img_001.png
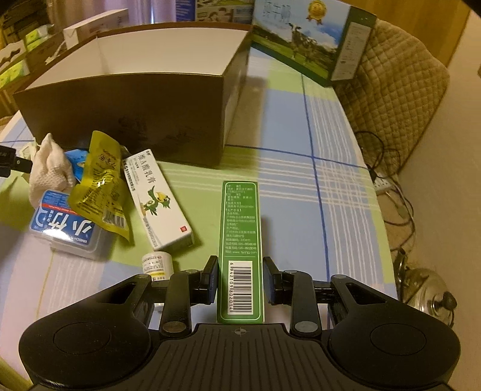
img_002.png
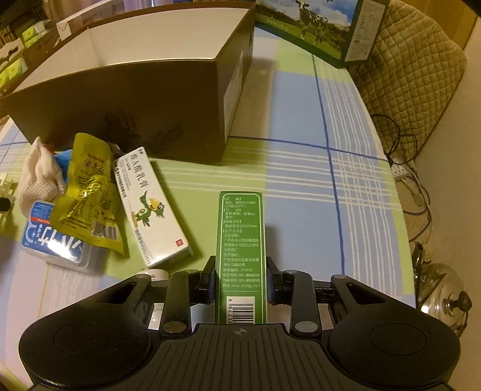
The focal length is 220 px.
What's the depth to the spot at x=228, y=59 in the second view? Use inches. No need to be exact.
The spot at x=228, y=59 in the second view sits about 6 inches away.

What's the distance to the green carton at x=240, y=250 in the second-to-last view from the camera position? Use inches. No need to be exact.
I'd estimate 5 inches.

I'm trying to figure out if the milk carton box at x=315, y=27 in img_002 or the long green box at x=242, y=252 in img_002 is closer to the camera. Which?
The long green box sits closer.

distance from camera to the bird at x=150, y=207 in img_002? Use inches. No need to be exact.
7 inches or so.

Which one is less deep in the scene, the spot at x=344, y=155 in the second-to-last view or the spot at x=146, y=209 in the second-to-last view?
Going with the spot at x=146, y=209 in the second-to-last view.

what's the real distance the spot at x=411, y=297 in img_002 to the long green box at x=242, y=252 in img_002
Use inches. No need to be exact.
The distance is about 8 inches.

